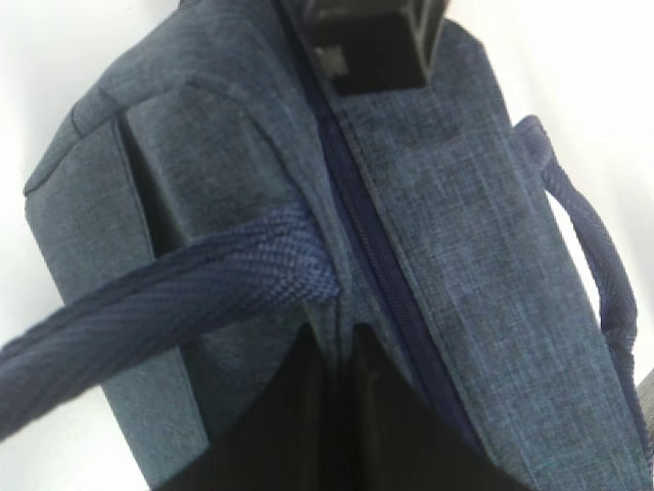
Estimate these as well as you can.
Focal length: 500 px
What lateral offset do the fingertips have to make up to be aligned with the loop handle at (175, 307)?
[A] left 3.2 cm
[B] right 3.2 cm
A
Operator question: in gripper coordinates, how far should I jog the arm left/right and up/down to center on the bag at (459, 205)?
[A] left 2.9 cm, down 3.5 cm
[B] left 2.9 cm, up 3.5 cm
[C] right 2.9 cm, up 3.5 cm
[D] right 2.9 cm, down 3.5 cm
C
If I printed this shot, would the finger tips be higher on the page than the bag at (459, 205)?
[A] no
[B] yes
A
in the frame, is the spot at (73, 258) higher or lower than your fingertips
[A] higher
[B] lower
A
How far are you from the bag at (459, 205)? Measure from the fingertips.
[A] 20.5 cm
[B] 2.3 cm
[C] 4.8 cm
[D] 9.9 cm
C
